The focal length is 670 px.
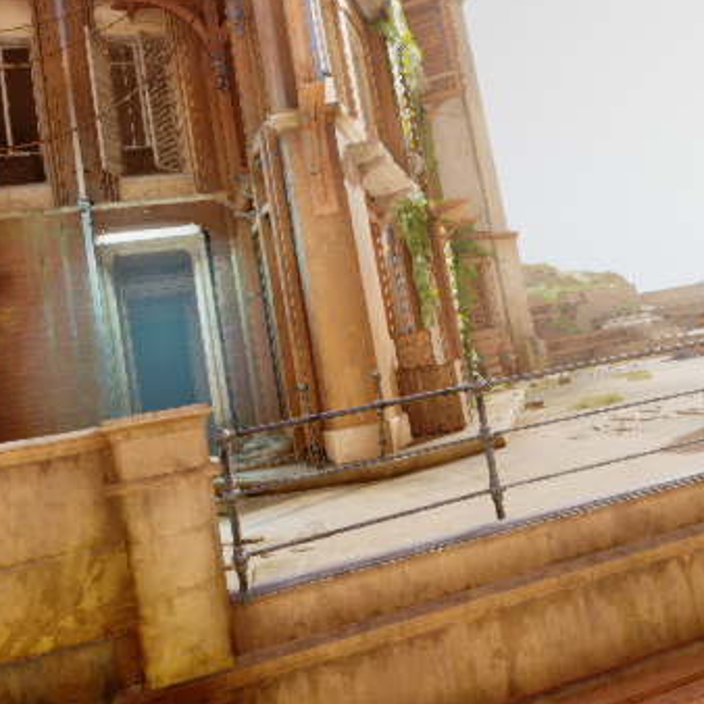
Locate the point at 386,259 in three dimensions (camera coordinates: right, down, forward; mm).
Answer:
(619, -1676, 11587)

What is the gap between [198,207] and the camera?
11.5 metres

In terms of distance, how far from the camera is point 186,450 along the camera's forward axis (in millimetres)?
4041

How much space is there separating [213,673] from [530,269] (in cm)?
2865

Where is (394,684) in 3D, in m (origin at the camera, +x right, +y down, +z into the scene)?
(0.27, 1.97, 4.22)

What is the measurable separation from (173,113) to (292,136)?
4361mm

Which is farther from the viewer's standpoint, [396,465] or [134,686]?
[396,465]

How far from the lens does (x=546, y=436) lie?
858 cm

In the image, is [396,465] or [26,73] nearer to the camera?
[396,465]

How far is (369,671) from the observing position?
4.20 meters

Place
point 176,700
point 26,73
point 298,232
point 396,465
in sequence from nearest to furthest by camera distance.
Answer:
point 176,700 < point 396,465 < point 298,232 < point 26,73

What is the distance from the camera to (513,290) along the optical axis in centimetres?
2012

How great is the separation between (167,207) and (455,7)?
14.2m

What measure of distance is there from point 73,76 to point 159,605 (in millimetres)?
10261

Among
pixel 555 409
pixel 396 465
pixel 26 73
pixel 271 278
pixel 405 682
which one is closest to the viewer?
pixel 405 682

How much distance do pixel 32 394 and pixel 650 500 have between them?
30.4 feet

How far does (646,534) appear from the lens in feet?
15.7

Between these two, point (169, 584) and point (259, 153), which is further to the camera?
point (259, 153)

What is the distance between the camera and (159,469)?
4.00 metres

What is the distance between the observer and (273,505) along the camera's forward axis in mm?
7278

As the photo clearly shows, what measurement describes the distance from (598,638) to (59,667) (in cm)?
330

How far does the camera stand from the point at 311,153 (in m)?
8.51

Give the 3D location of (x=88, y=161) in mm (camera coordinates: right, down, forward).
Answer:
(-4456, -3282, 11227)
